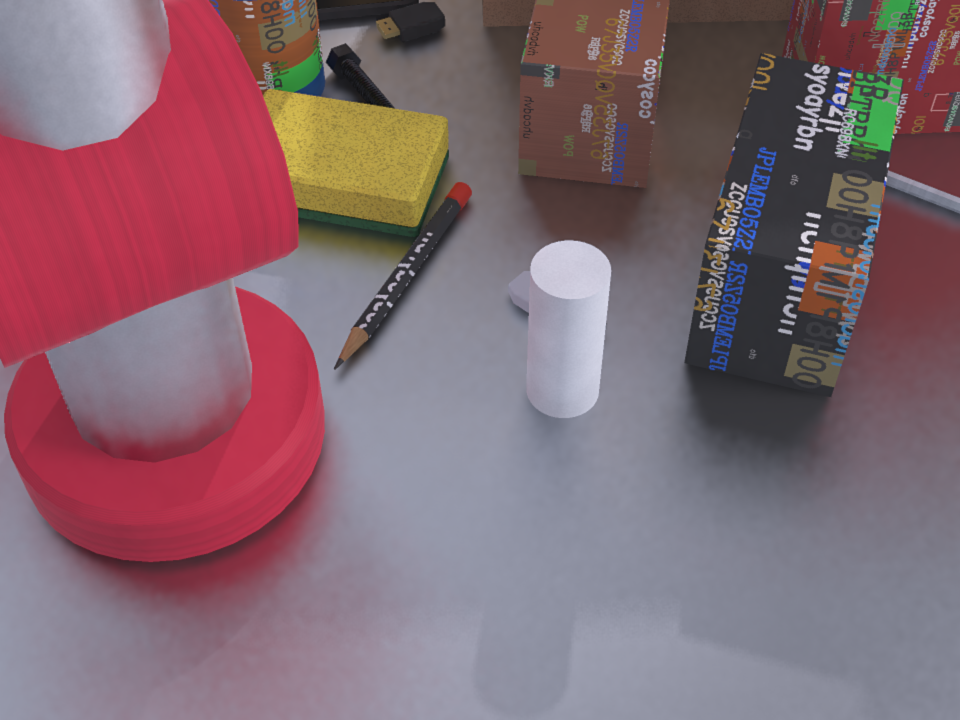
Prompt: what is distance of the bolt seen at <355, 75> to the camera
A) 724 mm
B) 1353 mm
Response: A

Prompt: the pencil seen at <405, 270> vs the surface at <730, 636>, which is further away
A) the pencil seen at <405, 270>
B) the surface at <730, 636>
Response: A

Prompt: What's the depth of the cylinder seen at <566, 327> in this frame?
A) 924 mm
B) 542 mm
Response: B

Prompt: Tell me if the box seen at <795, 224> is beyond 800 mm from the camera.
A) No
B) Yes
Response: A

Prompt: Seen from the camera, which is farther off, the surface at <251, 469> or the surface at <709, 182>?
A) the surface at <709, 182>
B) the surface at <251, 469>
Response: A

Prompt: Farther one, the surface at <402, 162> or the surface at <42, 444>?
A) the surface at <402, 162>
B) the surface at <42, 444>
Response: A

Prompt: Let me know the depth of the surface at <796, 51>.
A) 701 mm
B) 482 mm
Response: A

